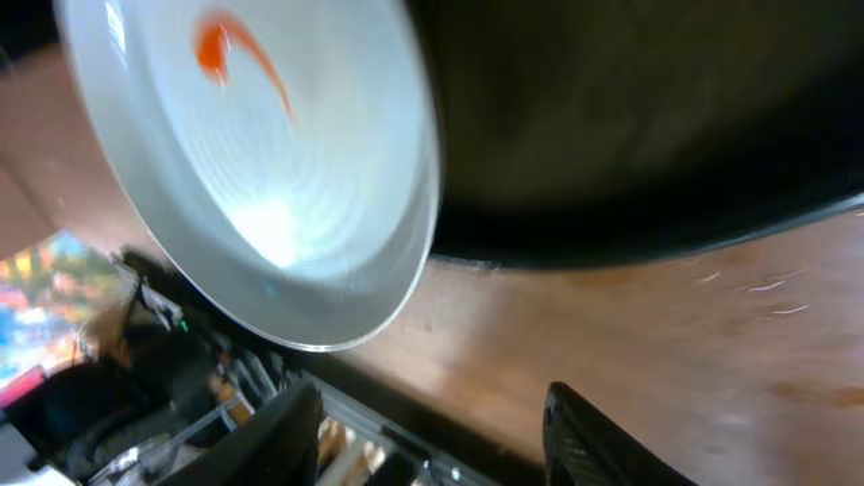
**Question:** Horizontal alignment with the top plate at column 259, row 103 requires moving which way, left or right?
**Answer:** Left, that's it.

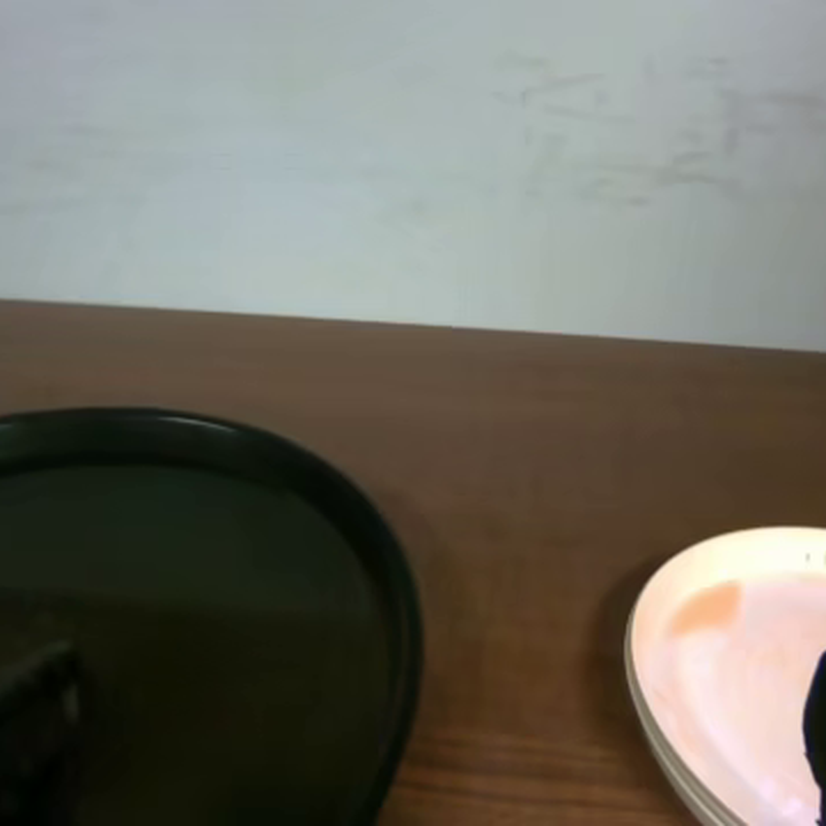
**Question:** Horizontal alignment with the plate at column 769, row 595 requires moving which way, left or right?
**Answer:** Right, that's it.

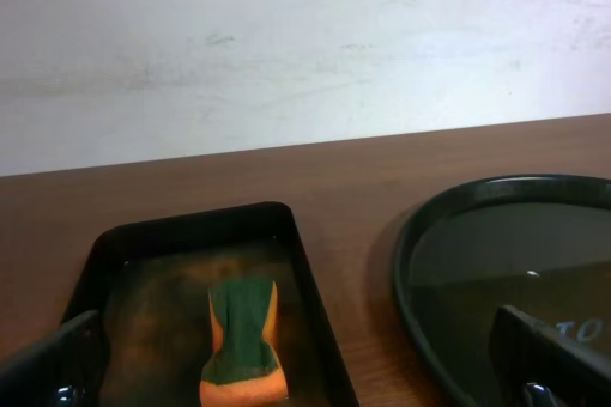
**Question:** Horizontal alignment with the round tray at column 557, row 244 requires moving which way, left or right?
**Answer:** Right, that's it.

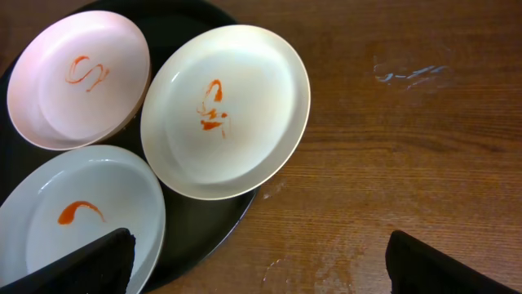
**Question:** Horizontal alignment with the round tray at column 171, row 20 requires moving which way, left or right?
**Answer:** Left, that's it.

